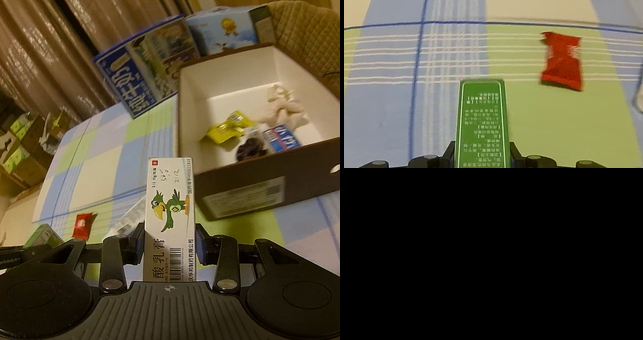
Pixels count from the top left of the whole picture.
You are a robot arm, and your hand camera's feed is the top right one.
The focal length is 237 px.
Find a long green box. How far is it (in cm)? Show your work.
Location: (482, 139)
Opposite edges: (455, 145), (509, 145)
Apparent size = 509 - 455 = 54 px
True size: about 3.0 cm
Distance from the camera = focal length * true size / apparent size = 237 * 3.0 / 54 = 13.2 cm
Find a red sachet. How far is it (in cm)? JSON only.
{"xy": [562, 61], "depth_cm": 22.0}
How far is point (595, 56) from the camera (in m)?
0.248
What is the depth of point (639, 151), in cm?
19.9
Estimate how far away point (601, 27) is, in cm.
27.0
